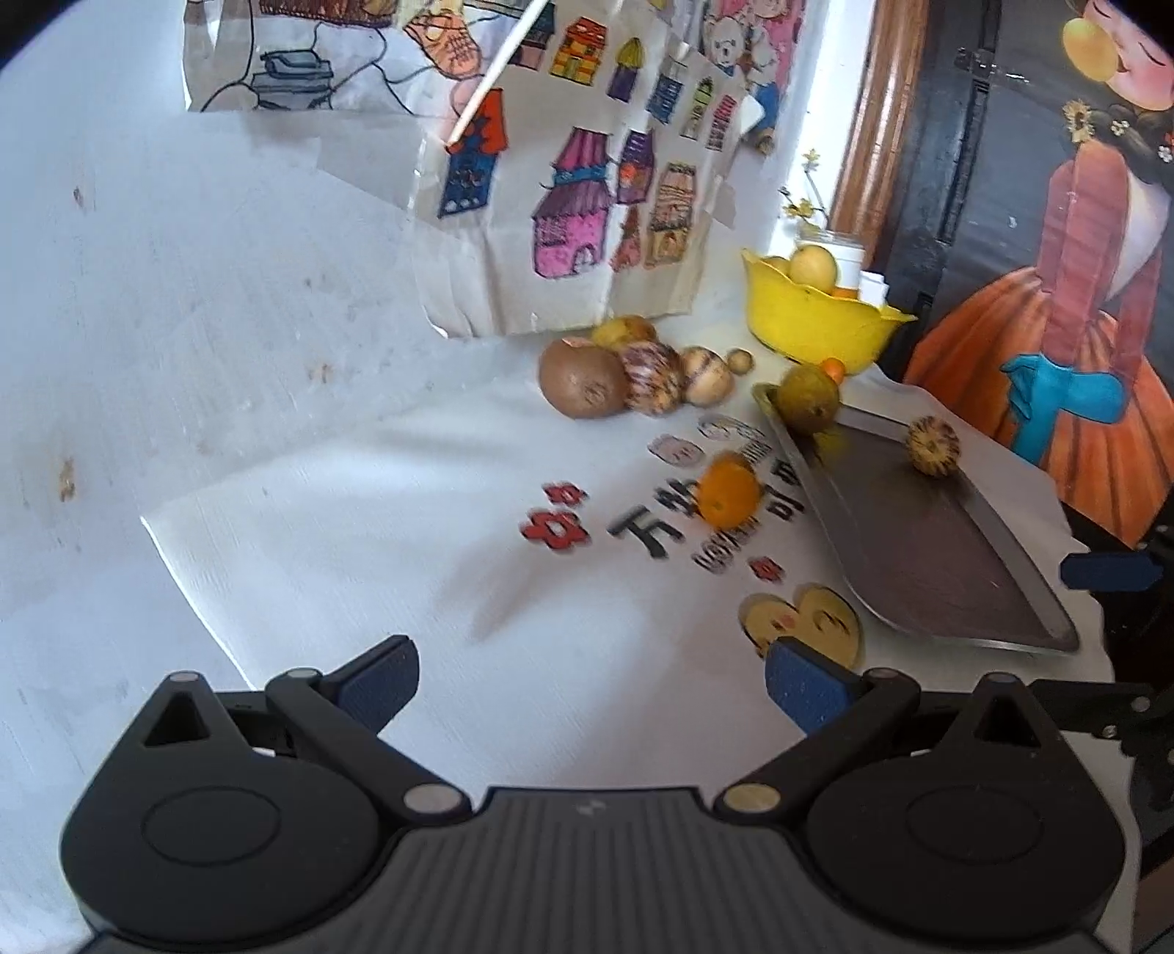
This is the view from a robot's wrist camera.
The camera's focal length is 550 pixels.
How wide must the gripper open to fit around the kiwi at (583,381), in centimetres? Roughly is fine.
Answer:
Approx. 6 cm.
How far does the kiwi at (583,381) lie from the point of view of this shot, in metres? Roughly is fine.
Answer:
Approx. 0.32 m.
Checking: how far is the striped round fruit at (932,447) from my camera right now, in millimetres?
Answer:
Approx. 390 mm.
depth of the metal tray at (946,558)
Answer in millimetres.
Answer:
Approx. 308 mm.
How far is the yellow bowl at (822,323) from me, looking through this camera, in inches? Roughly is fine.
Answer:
Approx. 20 in.
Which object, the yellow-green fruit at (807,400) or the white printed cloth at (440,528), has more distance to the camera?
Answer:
The yellow-green fruit.
